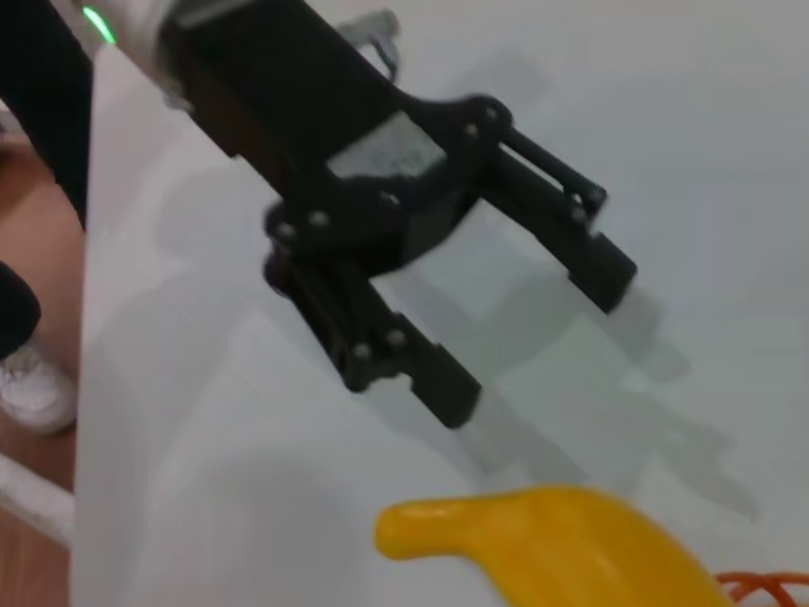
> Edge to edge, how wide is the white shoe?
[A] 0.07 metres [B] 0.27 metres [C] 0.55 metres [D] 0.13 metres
D
